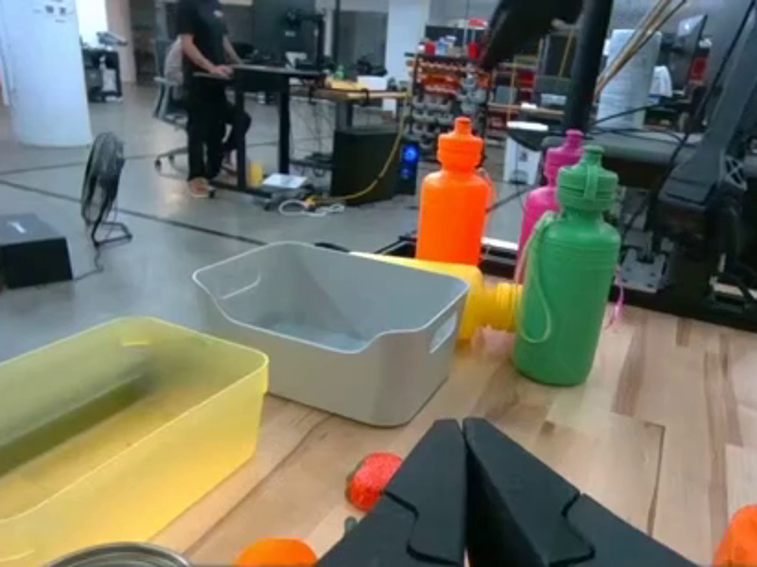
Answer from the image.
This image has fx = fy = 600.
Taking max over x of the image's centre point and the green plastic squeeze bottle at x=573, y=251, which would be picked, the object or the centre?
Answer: The object
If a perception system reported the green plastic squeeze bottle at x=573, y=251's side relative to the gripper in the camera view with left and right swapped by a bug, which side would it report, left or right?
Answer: Left
